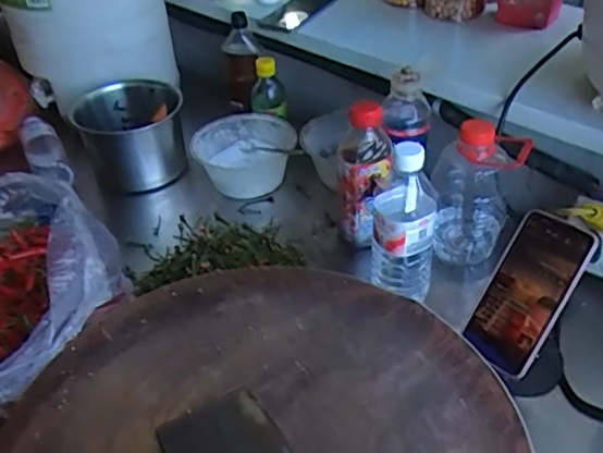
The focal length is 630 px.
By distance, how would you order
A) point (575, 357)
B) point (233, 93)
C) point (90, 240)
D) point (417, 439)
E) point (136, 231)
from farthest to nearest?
1. point (233, 93)
2. point (136, 231)
3. point (575, 357)
4. point (90, 240)
5. point (417, 439)

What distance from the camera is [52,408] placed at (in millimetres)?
585

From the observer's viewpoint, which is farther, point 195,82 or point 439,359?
point 195,82

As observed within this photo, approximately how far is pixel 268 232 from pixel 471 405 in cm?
42.3

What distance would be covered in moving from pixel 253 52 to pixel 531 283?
27.96 inches

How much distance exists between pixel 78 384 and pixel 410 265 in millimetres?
381

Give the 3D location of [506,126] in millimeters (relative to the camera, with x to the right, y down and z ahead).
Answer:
(270, -131, 826)

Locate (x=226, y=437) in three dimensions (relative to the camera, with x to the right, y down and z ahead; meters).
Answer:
(-0.067, 0.190, 0.565)

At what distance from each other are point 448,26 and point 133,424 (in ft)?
2.801

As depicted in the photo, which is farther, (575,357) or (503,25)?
(503,25)

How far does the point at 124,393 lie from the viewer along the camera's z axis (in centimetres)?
60.5

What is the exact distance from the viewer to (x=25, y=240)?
2.670 feet

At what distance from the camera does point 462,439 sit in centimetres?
55.0

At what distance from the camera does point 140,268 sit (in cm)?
88.8

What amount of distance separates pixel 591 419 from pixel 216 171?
592 mm

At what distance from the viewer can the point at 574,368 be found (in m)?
0.813

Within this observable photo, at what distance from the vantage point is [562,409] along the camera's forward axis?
0.668m

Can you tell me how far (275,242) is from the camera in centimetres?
89.1

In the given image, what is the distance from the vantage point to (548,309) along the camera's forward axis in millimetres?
626

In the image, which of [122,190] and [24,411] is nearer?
[24,411]

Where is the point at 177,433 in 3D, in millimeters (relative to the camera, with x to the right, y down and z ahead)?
(-112, 188, 567)

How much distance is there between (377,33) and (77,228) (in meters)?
0.718

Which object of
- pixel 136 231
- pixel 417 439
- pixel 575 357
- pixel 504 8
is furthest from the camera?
pixel 504 8
